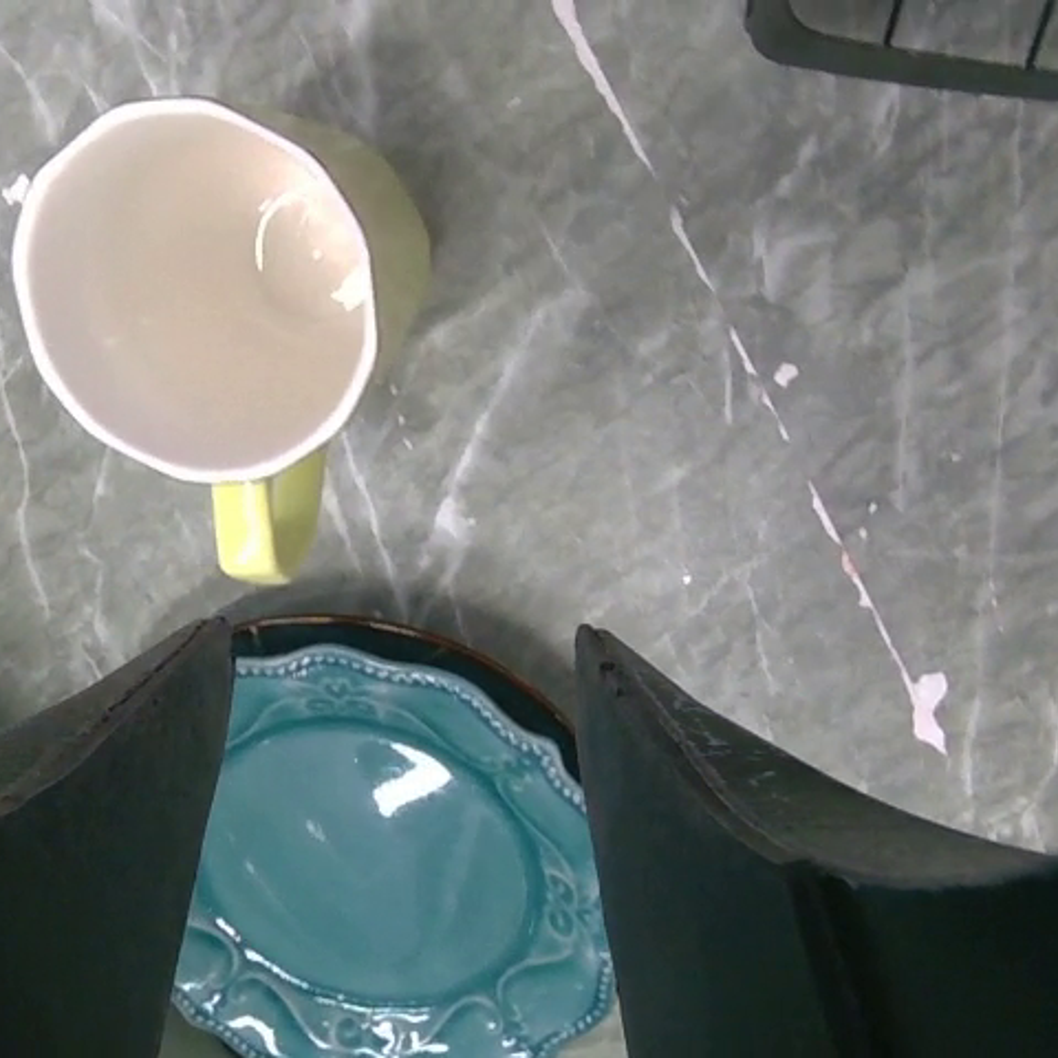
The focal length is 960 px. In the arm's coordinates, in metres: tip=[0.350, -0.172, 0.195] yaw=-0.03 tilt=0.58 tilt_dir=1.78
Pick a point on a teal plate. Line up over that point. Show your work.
Teal plate: pixel (391, 937)
Where the gripper would land: (506, 416)
Gap right in the picture ≈ -0.038 m
Gap up in the picture ≈ -0.207 m
Picture right, in the arm's axes = (cos(yaw), sin(yaw)) = (cos(-0.03), sin(-0.03)) = (1.000, -0.030)
Picture up, in the arm's axes = (-sin(yaw), cos(yaw)) = (0.030, 1.000)
Move = gap right · picture right + gap up · picture up = -0.038 · (1.000, -0.030) + (-0.207) · (0.030, 1.000) = (-0.044, -0.206) m
Target = tip + move = (0.350, -0.172) + (-0.044, -0.206) = (0.306, -0.378) m
Distance to move = √((-0.044)² + (-0.206)²) = 0.211 m
Lined up before moving (within 0.02 m)? 0.211 ≥ 0.02, so no
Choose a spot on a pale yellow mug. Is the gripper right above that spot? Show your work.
Pale yellow mug: pixel (223, 236)
Where the gripper would land: (506, 416)
Gap right in the picture ≈ -0.090 m
Gap up in the picture ≈ 0.057 m
Picture right, in the arm's axes = (cos(yaw), sin(yaw)) = (cos(-0.03), sin(-0.03)) = (1.000, -0.030)
Picture up, in the arm's axes = (-sin(yaw), cos(yaw)) = (0.030, 1.000)
Move = gap right · picture right + gap up · picture up = -0.090 · (1.000, -0.030) + 0.057 · (0.030, 1.000) = (-0.088, 0.060) m
Target = tip + move = (0.350, -0.172) + (-0.088, 0.060) = (0.262, -0.112) m
Distance to move = √((-0.088)² + 0.060²) = 0.107 m
Lined up (within 0.02 m)? 0.107 ≥ 0.02, so no
